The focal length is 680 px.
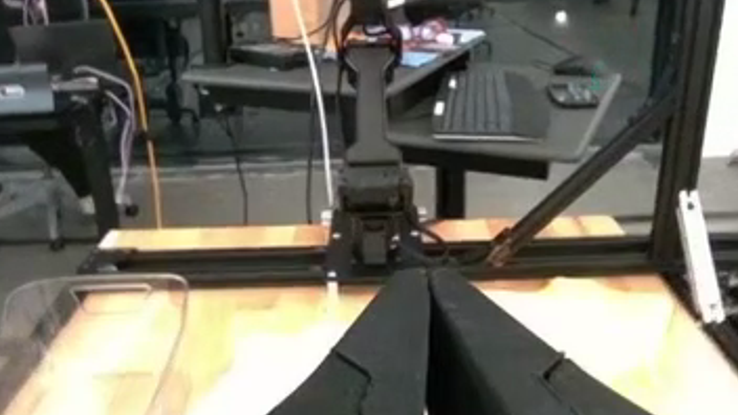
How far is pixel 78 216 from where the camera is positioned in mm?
2888

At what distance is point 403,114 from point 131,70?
4.952 ft

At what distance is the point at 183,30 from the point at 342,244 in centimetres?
272.9

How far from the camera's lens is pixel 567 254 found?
2.734 ft

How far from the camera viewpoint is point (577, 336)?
0.724 m

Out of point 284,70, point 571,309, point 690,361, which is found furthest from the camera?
point 284,70

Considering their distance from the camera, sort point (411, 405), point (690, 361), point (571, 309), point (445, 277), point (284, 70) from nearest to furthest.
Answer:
point (411, 405) → point (445, 277) → point (690, 361) → point (571, 309) → point (284, 70)

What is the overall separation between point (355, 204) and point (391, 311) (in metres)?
0.728

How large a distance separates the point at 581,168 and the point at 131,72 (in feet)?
6.506

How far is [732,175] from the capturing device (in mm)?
3010

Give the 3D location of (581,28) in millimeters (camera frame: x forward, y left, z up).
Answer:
(3414, -1080, 912)

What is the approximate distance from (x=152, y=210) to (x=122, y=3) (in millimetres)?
1106

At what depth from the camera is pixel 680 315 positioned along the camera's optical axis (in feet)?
2.444

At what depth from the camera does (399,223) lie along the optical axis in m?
0.832

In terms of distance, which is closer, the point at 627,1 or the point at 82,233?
the point at 82,233

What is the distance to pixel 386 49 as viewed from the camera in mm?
772

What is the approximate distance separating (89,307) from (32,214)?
2.451 meters

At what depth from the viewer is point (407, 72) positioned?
49.74 inches

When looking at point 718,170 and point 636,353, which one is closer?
point 636,353

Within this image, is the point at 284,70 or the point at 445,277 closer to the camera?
the point at 445,277

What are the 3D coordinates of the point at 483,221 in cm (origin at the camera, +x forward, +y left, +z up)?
(96.3, -16.1, -1.9)

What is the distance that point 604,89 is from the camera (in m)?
1.322

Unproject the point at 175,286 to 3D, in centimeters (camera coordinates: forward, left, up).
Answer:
(84.8, 24.2, -9.7)
